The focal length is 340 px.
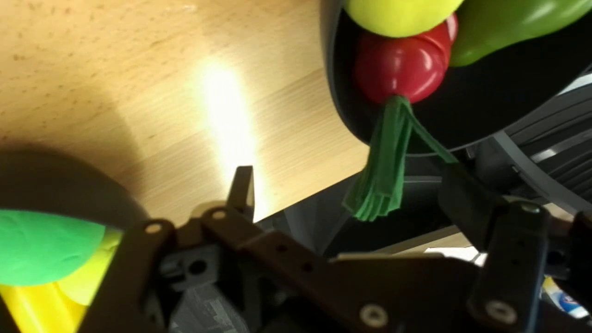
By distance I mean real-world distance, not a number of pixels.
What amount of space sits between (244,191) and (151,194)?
0.516ft

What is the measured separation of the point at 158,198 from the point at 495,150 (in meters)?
1.14

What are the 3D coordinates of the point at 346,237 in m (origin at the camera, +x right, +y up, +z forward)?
(0.191, -0.265, 1.306)

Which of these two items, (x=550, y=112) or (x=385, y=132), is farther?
(x=550, y=112)

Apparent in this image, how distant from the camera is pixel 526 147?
1082 mm

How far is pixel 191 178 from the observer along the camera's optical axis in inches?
10.15

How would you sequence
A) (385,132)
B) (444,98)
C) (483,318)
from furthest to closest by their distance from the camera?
(444,98), (385,132), (483,318)

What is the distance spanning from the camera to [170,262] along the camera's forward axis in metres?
0.10

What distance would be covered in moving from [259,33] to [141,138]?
0.10 metres

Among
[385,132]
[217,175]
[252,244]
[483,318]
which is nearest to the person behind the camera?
[483,318]

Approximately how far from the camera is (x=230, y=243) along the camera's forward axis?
0.319 feet

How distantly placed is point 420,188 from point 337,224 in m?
0.33

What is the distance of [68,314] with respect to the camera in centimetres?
22.6

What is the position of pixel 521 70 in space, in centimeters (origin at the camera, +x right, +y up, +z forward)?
(14.6, 6.3, 22.1)

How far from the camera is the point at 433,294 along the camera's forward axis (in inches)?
3.24

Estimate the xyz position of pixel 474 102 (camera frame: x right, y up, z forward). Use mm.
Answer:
(122, 45, 233)

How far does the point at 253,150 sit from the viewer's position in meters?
0.26

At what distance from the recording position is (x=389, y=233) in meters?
1.38

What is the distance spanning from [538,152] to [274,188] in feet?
3.51

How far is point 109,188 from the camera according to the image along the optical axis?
0.659 ft

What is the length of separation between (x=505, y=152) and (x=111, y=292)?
3.945ft

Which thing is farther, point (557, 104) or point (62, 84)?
point (557, 104)
